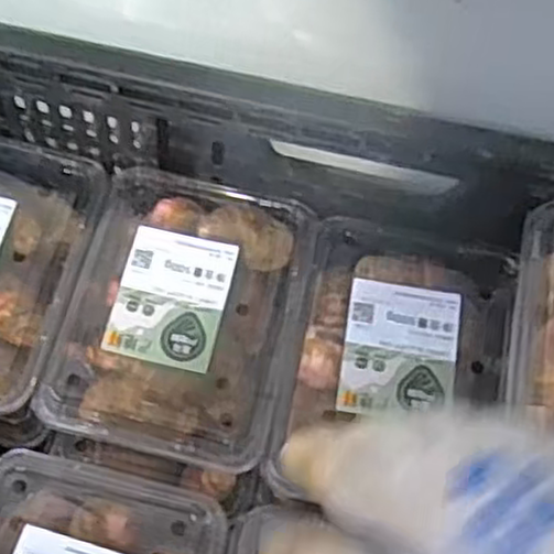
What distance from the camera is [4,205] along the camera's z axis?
1.553 feet

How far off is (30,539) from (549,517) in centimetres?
25.1

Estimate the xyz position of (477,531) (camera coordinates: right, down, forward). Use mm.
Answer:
(60, 77, 251)

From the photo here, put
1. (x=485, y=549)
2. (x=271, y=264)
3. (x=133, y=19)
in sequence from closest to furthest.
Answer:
1. (x=485, y=549)
2. (x=133, y=19)
3. (x=271, y=264)

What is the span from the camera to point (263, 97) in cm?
45.0

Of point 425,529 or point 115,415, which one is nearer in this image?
point 425,529

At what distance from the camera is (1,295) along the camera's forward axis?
0.465 metres

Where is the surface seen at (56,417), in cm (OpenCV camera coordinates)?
(-12.3, 7.9, 44.2)

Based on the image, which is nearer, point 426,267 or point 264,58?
point 264,58

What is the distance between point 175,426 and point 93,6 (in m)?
0.237

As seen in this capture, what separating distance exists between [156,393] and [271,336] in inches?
2.92

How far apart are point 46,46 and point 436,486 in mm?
322

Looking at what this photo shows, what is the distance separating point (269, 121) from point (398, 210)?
0.332 feet

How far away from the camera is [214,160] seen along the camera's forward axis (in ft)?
1.657

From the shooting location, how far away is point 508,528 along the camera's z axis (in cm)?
25.1

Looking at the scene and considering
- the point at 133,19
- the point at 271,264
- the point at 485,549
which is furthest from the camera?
the point at 271,264

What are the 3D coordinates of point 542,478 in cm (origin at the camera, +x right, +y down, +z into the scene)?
(8.2, 6.3, 26.1)

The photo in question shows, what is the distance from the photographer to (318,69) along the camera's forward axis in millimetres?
445

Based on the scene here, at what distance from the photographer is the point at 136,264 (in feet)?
1.525

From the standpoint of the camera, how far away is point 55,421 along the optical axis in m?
0.442

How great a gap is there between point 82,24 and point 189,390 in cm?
20.7

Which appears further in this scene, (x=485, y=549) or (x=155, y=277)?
(x=155, y=277)

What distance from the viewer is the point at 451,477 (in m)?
0.267
